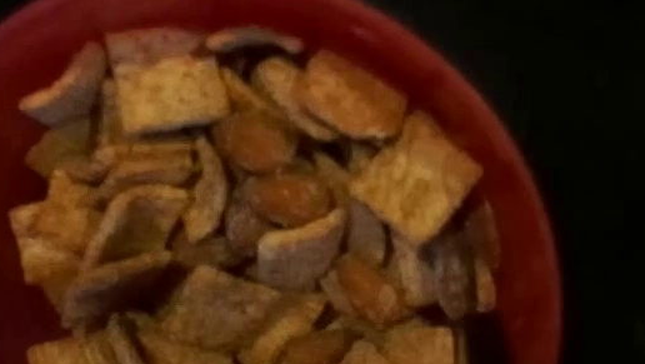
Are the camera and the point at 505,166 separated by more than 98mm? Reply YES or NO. YES
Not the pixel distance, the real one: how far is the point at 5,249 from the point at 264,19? ~73mm
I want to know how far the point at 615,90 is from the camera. Its depth is about 195mm.
